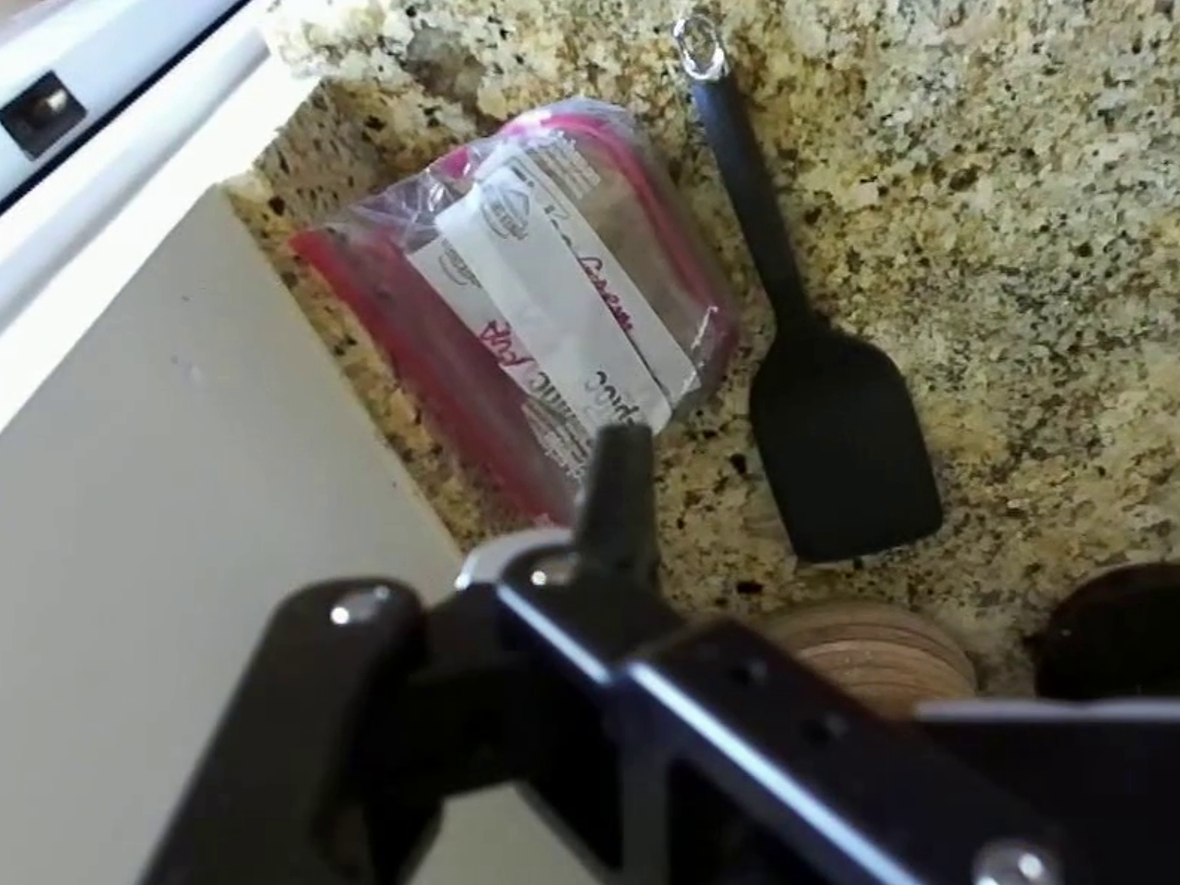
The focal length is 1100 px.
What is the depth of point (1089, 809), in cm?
8.6
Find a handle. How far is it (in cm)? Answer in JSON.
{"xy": [719, 102], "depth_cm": 52.1}
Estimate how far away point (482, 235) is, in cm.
48.1
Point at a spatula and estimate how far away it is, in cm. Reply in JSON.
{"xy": [833, 411], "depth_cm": 63.3}
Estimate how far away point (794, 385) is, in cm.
62.4
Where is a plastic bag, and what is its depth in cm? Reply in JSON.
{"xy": [521, 269], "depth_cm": 49.4}
